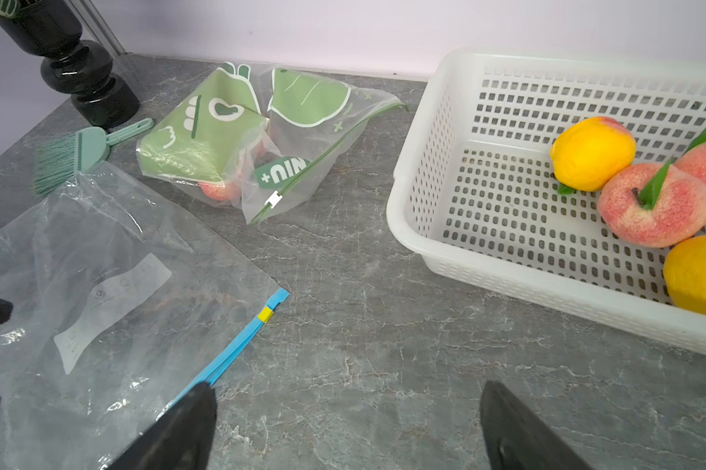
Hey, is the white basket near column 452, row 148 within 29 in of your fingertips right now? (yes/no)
Yes
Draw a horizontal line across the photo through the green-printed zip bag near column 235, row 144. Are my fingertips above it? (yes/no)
No
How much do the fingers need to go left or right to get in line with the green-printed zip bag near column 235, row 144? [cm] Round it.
Left by 14 cm
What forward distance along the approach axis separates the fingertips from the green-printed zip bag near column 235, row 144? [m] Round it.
0.32 m
